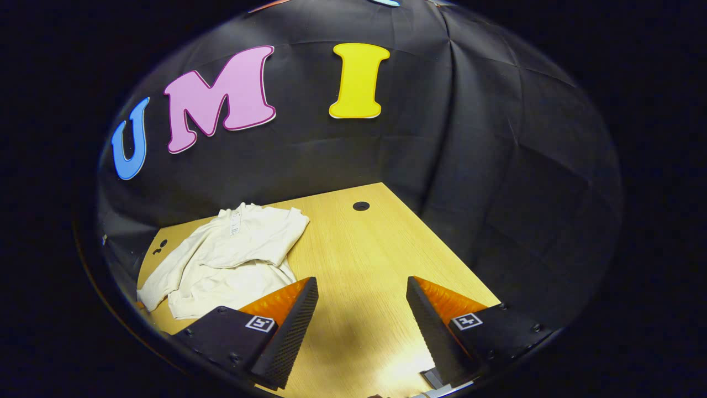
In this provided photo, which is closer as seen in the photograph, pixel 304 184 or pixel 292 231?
pixel 292 231

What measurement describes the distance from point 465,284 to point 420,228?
215 millimetres

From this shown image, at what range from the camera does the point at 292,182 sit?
1.922ft

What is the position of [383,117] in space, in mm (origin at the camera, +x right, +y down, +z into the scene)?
(92, -317, 508)

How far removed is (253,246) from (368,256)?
0.302 metres

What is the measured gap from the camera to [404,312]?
0.835 feet

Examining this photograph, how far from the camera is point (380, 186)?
2.245 ft

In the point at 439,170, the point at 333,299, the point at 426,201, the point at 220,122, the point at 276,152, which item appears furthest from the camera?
the point at 426,201

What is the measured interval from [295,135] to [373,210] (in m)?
0.352

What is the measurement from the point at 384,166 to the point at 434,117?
0.965 feet

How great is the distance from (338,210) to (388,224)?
0.566 ft

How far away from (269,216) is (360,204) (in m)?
0.307

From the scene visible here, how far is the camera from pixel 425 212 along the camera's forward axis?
709mm

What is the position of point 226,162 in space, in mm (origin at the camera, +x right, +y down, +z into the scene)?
(-402, -145, 435)

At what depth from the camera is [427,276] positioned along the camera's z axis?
0.316 m

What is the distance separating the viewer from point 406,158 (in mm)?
637

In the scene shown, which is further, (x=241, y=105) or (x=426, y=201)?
(x=426, y=201)

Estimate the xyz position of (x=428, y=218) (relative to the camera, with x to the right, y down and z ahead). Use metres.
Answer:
(0.313, 0.070, 0.700)

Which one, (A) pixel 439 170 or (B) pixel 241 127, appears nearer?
(B) pixel 241 127

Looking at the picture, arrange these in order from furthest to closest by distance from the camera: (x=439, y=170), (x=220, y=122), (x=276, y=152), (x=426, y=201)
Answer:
(x=426, y=201) → (x=439, y=170) → (x=276, y=152) → (x=220, y=122)

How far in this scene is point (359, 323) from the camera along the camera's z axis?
0.244 meters

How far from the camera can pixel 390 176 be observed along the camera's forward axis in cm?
69.3

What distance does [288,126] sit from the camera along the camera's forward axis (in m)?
0.438
